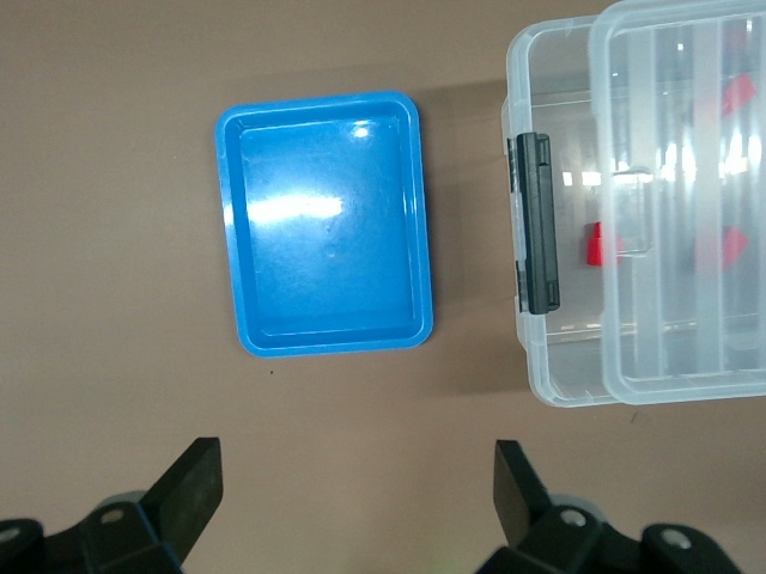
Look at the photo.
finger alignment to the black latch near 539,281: Right by 16 cm / up by 5 cm
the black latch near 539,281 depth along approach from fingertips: 30 cm
